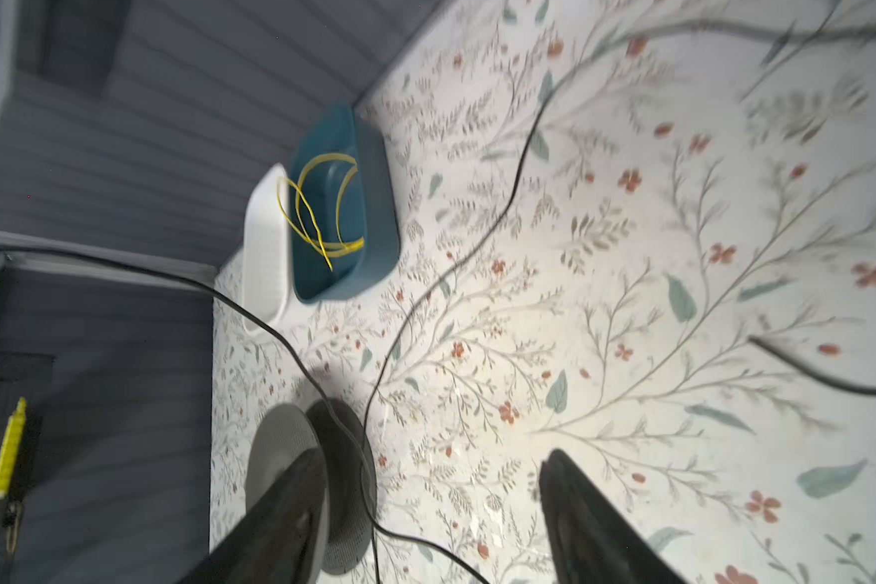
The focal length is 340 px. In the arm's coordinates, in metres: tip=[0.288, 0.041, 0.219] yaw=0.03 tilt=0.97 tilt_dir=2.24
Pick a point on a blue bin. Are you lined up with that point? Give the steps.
Blue bin: at (376, 264)
Spot straight below the gripper: (614, 406)
Offset right in the image ≈ -0.224 m
Offset up in the image ≈ 0.138 m
Image right, in the arm's axes = (cos(yaw), sin(yaw)) = (cos(0.03), sin(0.03)) = (1.000, 0.030)
Image up, in the arm's axes = (-sin(yaw), cos(yaw)) = (-0.030, 1.000)
Move = offset right × image right + offset up × image up = -0.224 × (1.000, 0.030) + 0.138 × (-0.030, 1.000) = (-0.228, 0.131) m
Target = tip + move = (0.288, 0.041) + (-0.228, 0.131) = (0.060, 0.172) m
Distance to move = √((-0.228)² + 0.131²) = 0.263 m
Lined up (within 0.02 m)? 0.263 ≥ 0.02, so no
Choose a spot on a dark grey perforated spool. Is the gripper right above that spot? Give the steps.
Dark grey perforated spool: at (349, 530)
Spot straight below the gripper: (614, 406)
Offset right in the image ≈ -0.316 m
Offset up in the image ≈ -0.152 m
Image right, in the arm's axes = (cos(yaw), sin(yaw)) = (cos(0.03), sin(0.03)) = (1.000, 0.030)
Image up, in the arm's axes = (-sin(yaw), cos(yaw)) = (-0.030, 1.000)
Move = offset right × image right + offset up × image up = -0.316 × (1.000, 0.030) + (-0.152) × (-0.030, 1.000) = (-0.311, -0.161) m
Target = tip + move = (0.288, 0.041) + (-0.311, -0.161) = (-0.023, -0.120) m
Distance to move = √((-0.311)² + (-0.161)²) = 0.350 m
Lined up (within 0.02 m)? 0.350 ≥ 0.02, so no
